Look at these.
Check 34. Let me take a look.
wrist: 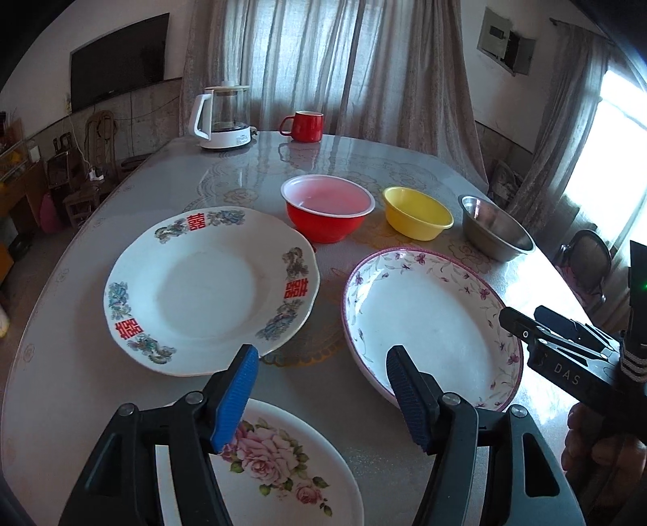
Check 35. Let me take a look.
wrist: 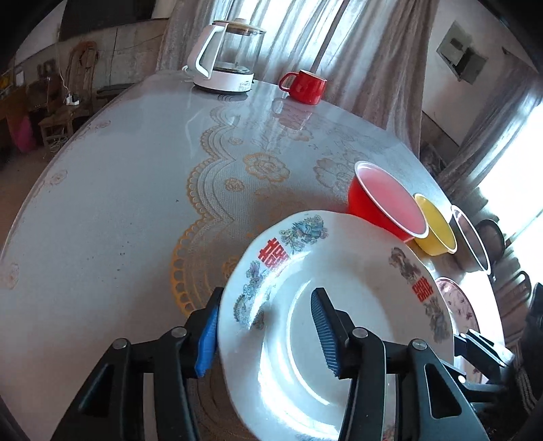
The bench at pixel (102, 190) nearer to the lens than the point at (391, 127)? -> Yes.
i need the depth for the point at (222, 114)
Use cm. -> 28.8 centimetres.
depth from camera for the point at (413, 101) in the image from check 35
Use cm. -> 120.7 centimetres.
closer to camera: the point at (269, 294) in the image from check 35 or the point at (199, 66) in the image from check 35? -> The point at (269, 294) in the image from check 35.
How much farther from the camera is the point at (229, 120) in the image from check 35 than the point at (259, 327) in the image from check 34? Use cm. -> 10.5 centimetres.
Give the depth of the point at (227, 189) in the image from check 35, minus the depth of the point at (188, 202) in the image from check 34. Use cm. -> -13.4 centimetres.
